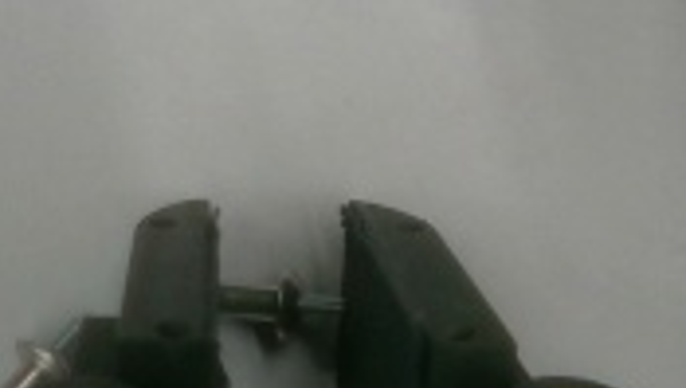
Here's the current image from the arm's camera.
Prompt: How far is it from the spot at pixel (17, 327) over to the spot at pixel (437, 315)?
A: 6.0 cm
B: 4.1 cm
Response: A

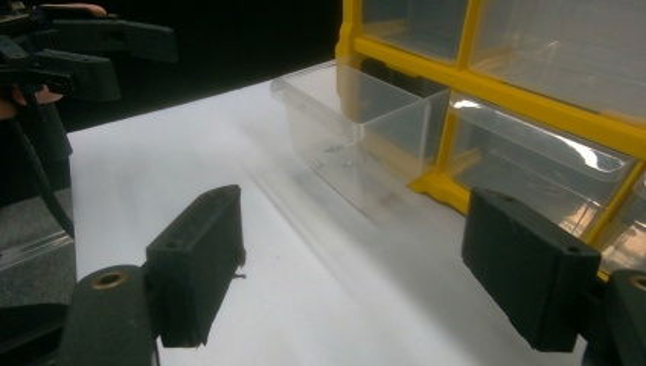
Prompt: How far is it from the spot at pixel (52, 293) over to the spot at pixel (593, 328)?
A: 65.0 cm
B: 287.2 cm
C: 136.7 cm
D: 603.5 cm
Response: C

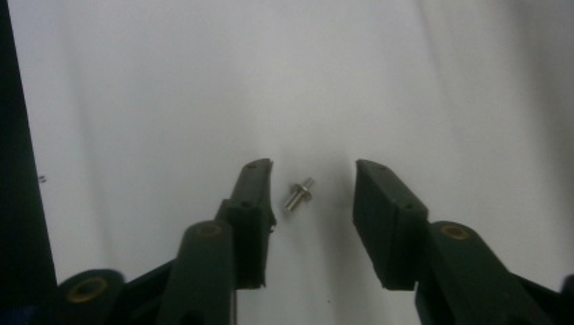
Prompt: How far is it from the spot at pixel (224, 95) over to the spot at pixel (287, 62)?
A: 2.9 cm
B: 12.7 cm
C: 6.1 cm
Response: A

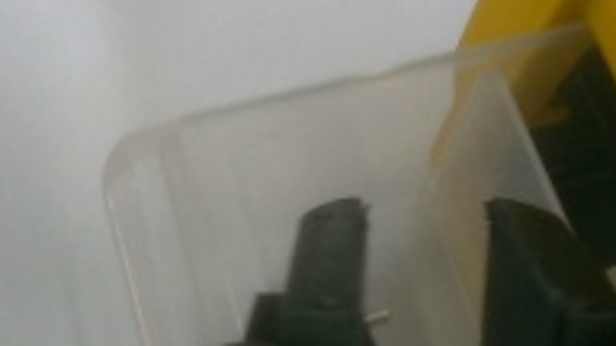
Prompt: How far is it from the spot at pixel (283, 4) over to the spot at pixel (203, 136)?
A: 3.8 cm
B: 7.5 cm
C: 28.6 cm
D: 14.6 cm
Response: D

